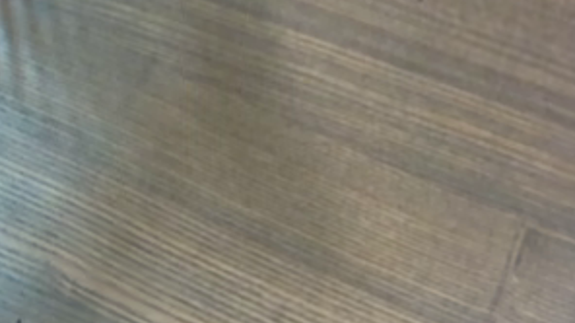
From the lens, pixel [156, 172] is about 9.7 in away.
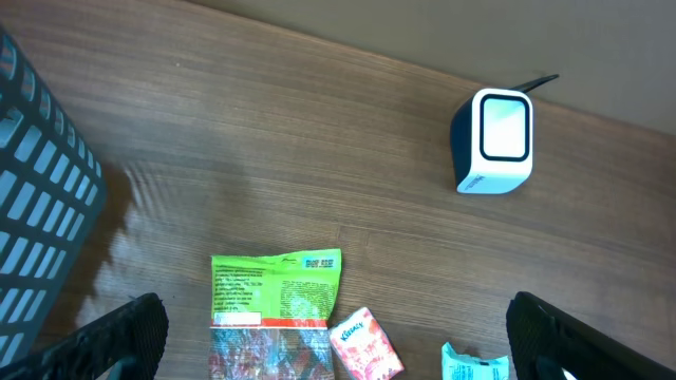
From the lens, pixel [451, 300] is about 16.6 in away.
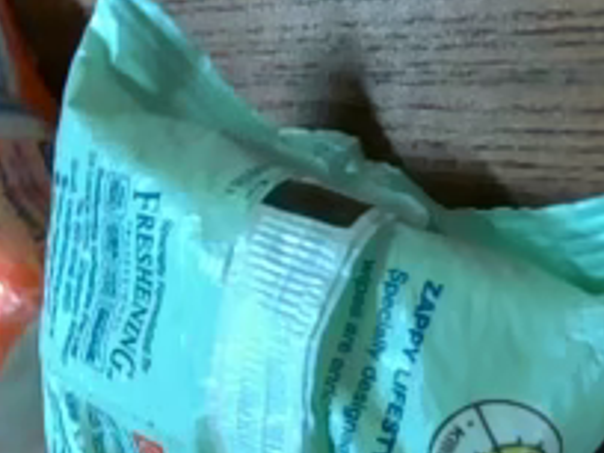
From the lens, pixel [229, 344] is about 3.7 in away.
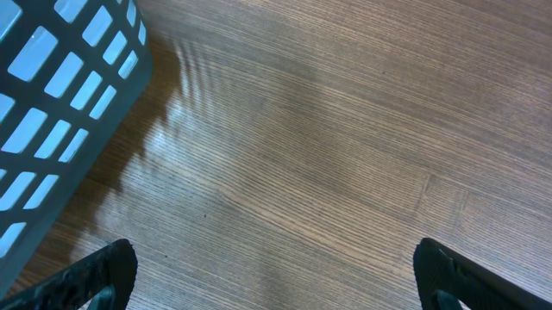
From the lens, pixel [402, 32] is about 11.1 in away.
